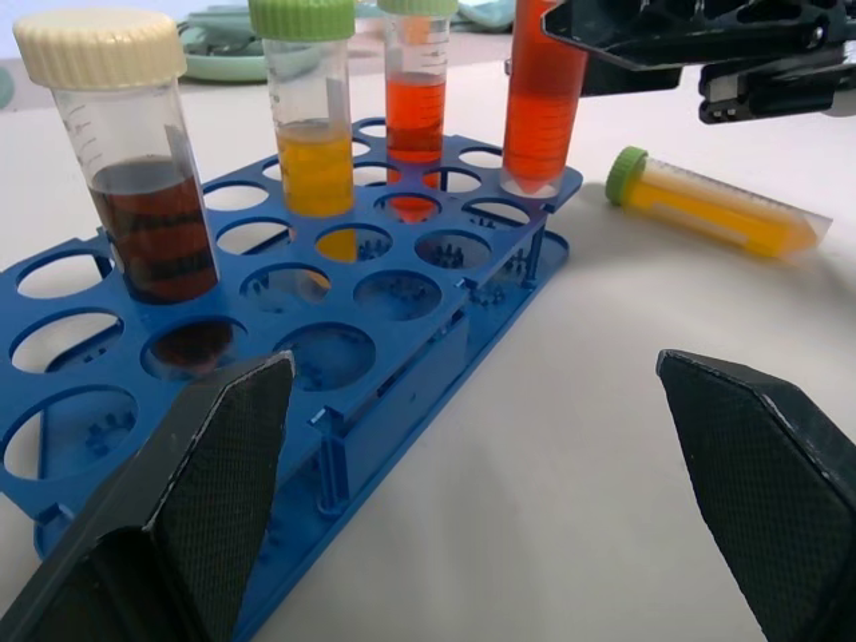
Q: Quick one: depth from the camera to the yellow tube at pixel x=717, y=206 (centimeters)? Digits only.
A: 29.3
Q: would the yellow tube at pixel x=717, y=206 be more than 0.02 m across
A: Yes
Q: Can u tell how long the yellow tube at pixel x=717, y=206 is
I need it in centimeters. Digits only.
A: 11.4
